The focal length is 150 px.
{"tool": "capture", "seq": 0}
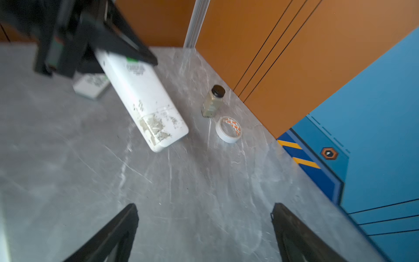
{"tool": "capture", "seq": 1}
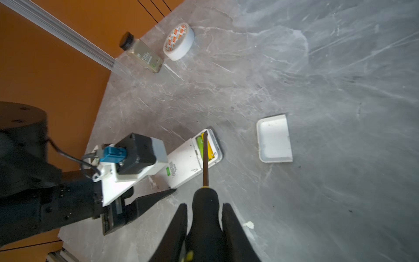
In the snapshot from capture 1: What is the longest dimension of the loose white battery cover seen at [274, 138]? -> At full length, the loose white battery cover seen at [274, 138] measures close to 5.7cm.
